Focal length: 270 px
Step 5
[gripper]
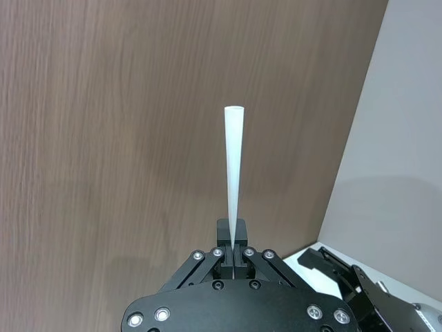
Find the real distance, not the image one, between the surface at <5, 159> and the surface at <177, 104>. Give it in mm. around 168 millimeters
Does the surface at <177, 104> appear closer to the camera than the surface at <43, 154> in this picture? no
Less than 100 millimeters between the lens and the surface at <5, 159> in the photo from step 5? no
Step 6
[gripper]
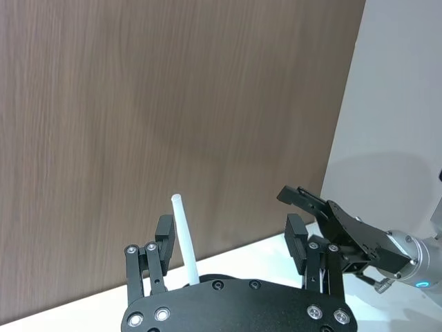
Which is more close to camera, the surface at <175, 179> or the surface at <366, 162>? the surface at <175, 179>
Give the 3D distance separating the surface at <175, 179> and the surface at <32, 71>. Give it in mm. around 219 millimeters
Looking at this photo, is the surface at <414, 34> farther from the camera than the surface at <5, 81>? yes
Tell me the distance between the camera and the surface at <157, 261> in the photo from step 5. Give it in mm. around 357 millimeters
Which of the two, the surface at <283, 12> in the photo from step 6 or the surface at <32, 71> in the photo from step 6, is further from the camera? the surface at <283, 12> in the photo from step 6
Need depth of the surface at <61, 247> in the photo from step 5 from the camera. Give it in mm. around 259 millimeters
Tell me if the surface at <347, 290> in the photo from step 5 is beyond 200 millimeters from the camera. yes
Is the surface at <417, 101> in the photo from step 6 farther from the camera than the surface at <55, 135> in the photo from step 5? yes
